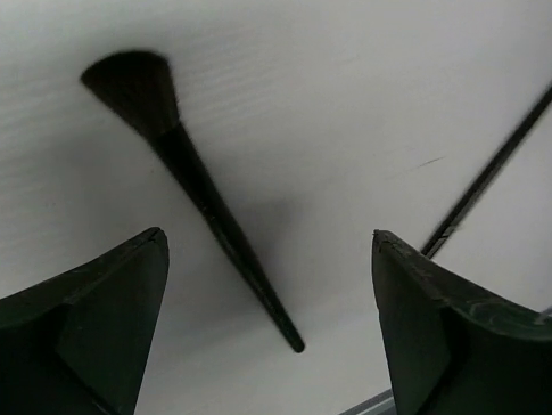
**Out of the spot at (82, 296) and the flat brush at (189, 176), which one is the farther away? Use a full sentence.**
Between the spot at (82, 296) and the flat brush at (189, 176), the more distant from the lens is the flat brush at (189, 176).

**How far is it from the bench at (384, 24) over to the flat brush at (189, 176)? I need it in cm. Round it. Use a full sentence.**
The vector from the bench at (384, 24) to the flat brush at (189, 176) has a length of 11 centimeters.

**I want to know how far the spot at (82, 296) is from the spot at (363, 287). I need it in cm. Round it. Use a full sentence.**
A straight line from the spot at (82, 296) to the spot at (363, 287) would be 19 centimeters long.

**When you look at this photo, can you tell me which of the two, the spot at (474, 123) or the bench at (384, 24), is positioned farther away from the camera that took it? Use a full sentence.**
Comparing the bench at (384, 24) and the spot at (474, 123), the more distant object is the spot at (474, 123).

**Estimate depth: the spot at (269, 238). I need it in cm. Round it. Use a full sentence.**
The camera depth at the spot at (269, 238) is 22 centimeters.

**Which is more close to camera, the spot at (363, 287) or the spot at (9, 14)? Use a full sentence.**
Looking at the spot at (363, 287) and the spot at (9, 14), what sits nearer the lens is the spot at (9, 14).

